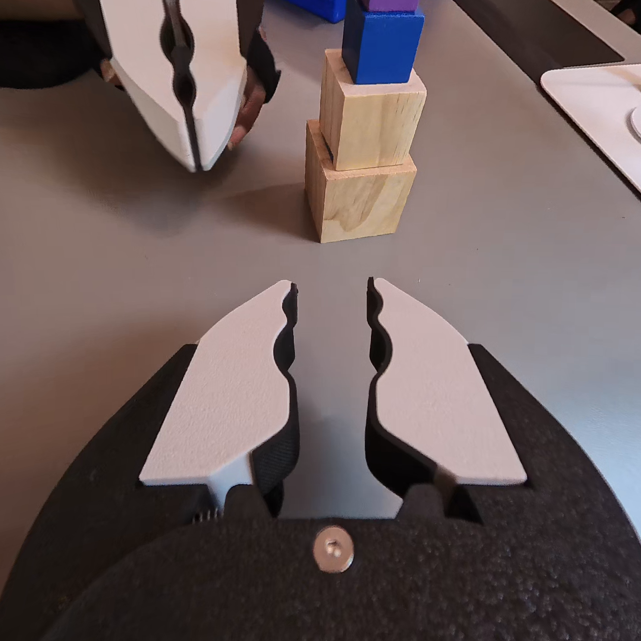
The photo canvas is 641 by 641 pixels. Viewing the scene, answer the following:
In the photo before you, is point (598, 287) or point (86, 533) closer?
point (86, 533)

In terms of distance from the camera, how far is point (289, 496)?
0.156 m

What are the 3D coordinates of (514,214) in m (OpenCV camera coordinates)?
(0.139, -0.077, 0.240)

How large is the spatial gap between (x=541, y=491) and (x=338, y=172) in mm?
160

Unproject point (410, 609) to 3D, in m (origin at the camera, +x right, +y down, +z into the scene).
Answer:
(0.012, 0.036, 0.045)

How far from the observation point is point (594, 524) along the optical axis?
56mm

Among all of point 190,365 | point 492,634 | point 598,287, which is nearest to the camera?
point 492,634

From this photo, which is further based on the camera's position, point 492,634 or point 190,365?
point 190,365

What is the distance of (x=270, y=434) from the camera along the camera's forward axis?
71 millimetres

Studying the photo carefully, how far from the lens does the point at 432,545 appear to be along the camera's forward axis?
5.1cm

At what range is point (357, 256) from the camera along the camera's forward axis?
0.216m

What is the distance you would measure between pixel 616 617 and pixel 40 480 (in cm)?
19.2

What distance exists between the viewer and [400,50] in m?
0.136

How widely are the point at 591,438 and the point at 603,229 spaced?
0.512ft

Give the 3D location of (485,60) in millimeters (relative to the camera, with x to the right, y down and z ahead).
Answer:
(167, -265, 333)

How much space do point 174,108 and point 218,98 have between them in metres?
0.021

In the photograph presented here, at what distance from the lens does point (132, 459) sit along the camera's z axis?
0.224 feet

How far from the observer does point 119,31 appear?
15.6 cm

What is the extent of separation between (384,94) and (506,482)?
0.151m

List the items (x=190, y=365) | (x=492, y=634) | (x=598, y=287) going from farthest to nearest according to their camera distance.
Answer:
(x=598, y=287)
(x=190, y=365)
(x=492, y=634)

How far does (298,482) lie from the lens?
0.158 metres

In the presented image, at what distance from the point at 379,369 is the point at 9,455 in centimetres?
16.7
